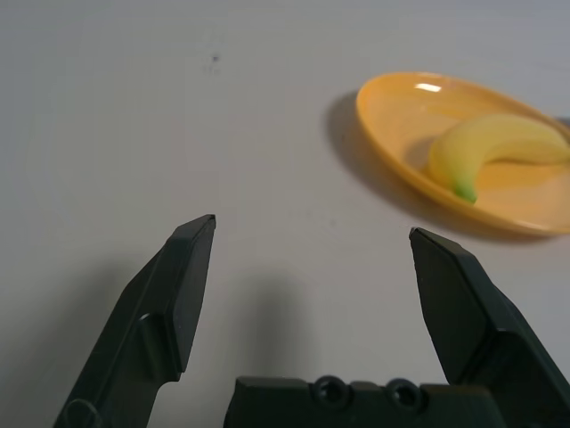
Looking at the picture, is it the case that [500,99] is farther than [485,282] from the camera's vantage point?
Yes

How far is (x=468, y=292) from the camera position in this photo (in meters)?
0.086

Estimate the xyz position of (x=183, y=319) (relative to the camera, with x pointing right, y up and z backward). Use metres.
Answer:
(-0.026, -0.027, -0.090)

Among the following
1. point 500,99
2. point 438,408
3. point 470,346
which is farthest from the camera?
point 500,99

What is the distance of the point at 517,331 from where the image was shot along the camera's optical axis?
2.92 inches

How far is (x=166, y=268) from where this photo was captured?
0.092 metres

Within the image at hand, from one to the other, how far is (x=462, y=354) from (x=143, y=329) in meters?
0.076

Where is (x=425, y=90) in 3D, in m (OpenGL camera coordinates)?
(0.116, 0.104, -0.287)

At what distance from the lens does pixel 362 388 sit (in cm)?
6.1

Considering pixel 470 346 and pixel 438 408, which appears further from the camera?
pixel 470 346

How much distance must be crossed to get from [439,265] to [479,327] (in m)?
0.026

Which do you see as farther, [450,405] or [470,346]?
[470,346]

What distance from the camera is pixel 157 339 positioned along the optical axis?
8.2 cm

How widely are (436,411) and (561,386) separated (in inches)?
1.08

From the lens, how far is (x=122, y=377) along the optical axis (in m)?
0.069

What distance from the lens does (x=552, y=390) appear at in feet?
0.214

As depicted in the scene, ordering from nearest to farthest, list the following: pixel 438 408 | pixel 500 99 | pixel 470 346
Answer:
1. pixel 438 408
2. pixel 470 346
3. pixel 500 99

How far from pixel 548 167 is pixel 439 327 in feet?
0.714

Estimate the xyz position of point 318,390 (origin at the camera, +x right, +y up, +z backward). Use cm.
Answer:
(0.6, -3.0, -6.0)

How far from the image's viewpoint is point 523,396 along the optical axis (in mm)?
72

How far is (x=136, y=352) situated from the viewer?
75 mm
